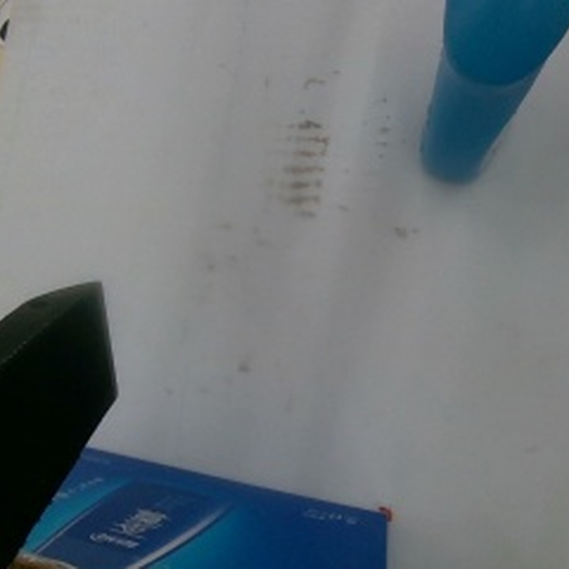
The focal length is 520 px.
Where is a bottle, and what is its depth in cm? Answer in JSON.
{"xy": [506, 34], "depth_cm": 20.0}
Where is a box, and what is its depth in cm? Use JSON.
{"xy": [138, 515], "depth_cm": 26.4}
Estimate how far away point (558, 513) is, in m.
0.32
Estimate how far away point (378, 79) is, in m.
0.37
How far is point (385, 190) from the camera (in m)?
0.36
